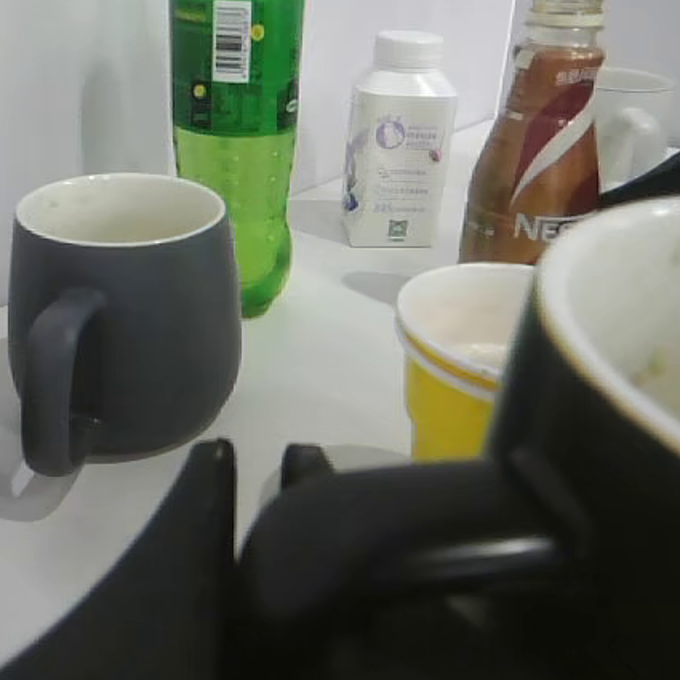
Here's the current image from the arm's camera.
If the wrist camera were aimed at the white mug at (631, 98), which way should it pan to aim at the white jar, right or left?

left

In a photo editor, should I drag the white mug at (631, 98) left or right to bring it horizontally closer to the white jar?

left

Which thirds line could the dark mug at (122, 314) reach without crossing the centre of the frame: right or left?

left

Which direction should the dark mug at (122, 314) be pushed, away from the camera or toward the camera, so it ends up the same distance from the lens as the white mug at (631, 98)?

away from the camera

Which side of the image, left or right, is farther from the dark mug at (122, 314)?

right

